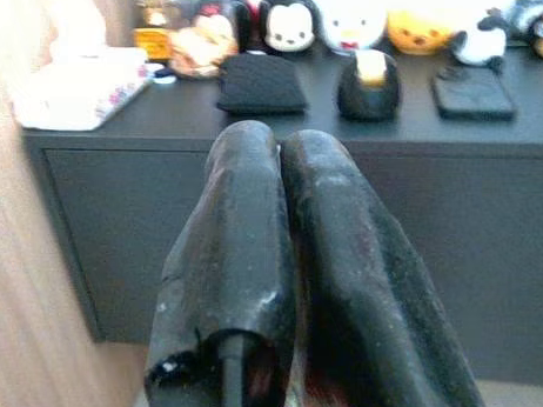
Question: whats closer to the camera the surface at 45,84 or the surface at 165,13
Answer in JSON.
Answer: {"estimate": "surface at 45,84"}

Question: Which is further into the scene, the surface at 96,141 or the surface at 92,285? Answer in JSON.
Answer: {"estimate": "surface at 92,285"}

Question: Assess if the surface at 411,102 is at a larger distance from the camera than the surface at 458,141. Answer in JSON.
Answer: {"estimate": true}

